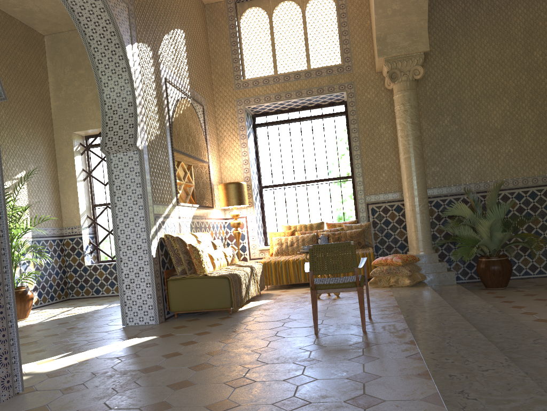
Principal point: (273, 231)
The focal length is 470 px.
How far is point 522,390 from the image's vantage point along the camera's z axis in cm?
373

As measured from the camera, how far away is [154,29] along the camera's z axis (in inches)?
376

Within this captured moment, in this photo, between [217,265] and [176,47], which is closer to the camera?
[217,265]

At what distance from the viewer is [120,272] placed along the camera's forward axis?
8.48 meters

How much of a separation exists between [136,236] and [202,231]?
9.51 feet

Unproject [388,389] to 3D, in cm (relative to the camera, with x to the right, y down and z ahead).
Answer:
(98, 134, 403)

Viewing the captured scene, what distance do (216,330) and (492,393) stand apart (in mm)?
4451

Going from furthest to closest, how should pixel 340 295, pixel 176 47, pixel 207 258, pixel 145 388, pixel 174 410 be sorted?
pixel 176 47 → pixel 340 295 → pixel 207 258 → pixel 145 388 → pixel 174 410

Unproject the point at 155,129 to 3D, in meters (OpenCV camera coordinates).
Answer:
(-2.28, -1.97, 9.12)

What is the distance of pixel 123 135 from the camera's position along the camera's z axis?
8.35 meters

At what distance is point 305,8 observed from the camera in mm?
13053

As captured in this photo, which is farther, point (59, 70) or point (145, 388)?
point (59, 70)

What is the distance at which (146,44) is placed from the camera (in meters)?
9.07

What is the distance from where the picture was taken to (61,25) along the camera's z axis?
45.0ft

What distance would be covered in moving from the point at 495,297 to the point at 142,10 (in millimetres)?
9068

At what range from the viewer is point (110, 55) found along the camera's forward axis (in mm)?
8220

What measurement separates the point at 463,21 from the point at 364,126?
359cm

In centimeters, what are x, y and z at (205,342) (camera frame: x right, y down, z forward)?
(-94, 153, 654)

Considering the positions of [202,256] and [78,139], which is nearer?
[202,256]

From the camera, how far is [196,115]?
11624 mm

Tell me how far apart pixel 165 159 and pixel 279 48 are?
577cm

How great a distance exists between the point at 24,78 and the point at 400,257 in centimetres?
1121

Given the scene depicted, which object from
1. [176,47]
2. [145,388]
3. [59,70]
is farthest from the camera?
[59,70]
